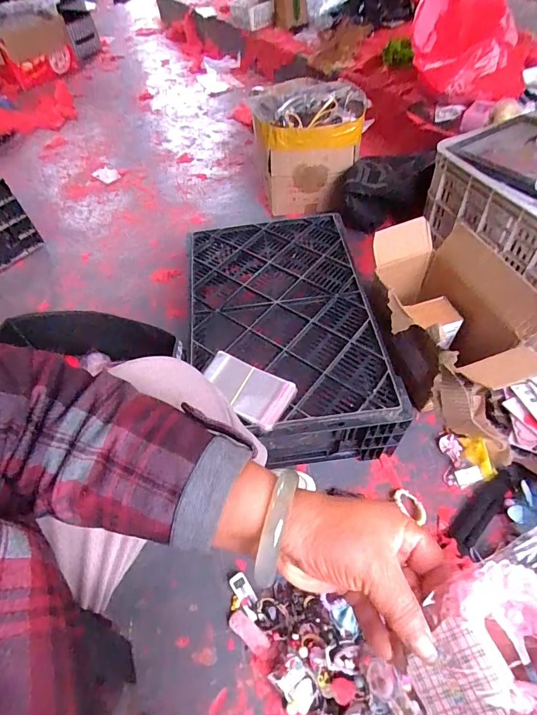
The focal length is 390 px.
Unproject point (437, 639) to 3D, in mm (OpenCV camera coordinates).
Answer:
(98, 164, 225)

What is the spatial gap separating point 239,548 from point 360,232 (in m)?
1.059

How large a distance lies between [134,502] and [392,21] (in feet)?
7.059

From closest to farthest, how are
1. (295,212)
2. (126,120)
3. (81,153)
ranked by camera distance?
(295,212)
(81,153)
(126,120)

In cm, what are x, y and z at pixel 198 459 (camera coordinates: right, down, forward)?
(-4.8, 6.9, 26.1)

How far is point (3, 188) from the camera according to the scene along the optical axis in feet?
3.850

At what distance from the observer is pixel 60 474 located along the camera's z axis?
257 mm

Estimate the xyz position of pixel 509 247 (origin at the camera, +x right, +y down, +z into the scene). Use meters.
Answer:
(0.527, -0.241, 0.847)

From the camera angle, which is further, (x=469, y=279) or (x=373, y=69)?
(x=373, y=69)

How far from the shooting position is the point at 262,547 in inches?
9.69

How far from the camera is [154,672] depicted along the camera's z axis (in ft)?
2.012

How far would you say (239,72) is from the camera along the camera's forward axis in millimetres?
2055

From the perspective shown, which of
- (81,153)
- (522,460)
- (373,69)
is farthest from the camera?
(81,153)

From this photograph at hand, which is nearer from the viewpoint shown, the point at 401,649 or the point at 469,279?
the point at 401,649

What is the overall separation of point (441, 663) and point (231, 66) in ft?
8.586

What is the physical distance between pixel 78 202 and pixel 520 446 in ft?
5.409

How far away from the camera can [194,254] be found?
0.932 meters

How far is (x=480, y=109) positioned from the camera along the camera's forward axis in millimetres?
1133

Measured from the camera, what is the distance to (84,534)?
350 mm

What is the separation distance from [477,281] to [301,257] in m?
0.380

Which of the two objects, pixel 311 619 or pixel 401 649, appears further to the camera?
pixel 311 619

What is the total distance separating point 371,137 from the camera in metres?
1.385

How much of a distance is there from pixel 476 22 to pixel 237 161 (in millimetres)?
833
